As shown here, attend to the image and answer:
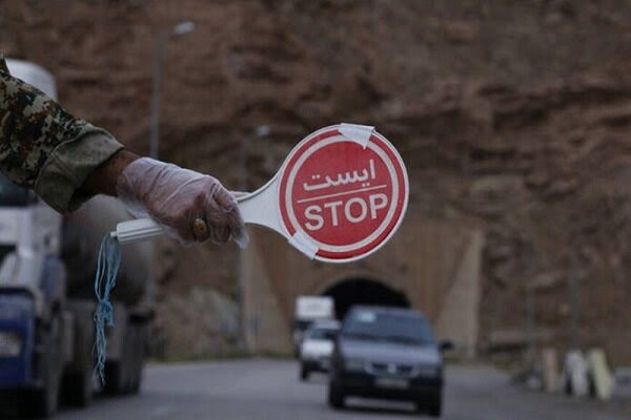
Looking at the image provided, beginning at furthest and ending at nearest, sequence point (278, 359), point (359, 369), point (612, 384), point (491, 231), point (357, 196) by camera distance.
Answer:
point (491, 231) → point (278, 359) → point (612, 384) → point (359, 369) → point (357, 196)

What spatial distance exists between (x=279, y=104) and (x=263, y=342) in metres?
13.5

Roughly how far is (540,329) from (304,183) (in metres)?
73.8

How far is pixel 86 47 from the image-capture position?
79.1m

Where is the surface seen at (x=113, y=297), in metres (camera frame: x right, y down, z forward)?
(-3.14, 1.36, 25.36)

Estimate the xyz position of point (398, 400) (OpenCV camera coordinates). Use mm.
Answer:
(1231, 2846, 24375)

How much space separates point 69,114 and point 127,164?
0.17m

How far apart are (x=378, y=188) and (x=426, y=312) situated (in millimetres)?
71091

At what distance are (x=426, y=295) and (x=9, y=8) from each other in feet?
81.6

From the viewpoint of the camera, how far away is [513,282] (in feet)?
252

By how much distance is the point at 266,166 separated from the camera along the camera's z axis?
78.2m

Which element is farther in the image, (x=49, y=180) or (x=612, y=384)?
(x=612, y=384)

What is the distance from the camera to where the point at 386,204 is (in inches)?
125

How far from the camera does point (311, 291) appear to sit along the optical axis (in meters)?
74.2

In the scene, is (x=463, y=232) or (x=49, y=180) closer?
(x=49, y=180)

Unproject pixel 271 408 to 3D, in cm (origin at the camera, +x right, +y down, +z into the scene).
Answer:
(-61, 277, 2270)

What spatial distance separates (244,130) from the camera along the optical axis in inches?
3108

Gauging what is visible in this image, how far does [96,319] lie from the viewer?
10.9 ft

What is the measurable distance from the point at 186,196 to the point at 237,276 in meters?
70.1

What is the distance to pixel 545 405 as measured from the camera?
30.4 meters

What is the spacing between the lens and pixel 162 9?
79625 millimetres

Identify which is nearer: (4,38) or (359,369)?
(359,369)

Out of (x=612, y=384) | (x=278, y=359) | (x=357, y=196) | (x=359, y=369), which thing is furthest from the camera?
(x=278, y=359)
